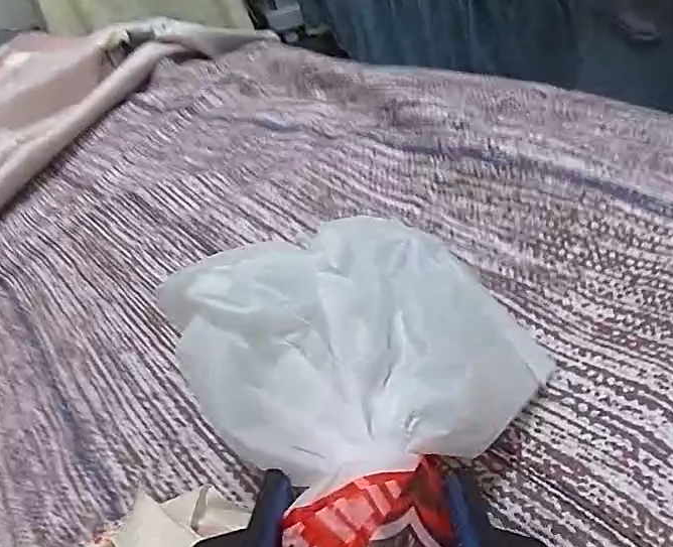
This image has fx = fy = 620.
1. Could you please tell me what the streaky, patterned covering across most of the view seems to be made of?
Some kind of fabric
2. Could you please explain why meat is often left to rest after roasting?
Resting helps the meat hold on to its juices when it is cut.
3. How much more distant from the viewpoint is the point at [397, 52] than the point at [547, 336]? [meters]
About 0.945 m
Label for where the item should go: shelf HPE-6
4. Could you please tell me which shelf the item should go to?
The item should go to shelf HPE-6.
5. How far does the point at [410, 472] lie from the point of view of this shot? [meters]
About 0.102 m
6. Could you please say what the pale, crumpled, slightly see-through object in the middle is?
A plastic bag
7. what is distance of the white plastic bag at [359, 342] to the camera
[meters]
About 0.122 m
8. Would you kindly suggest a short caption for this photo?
Gripper with a crumpled white bag
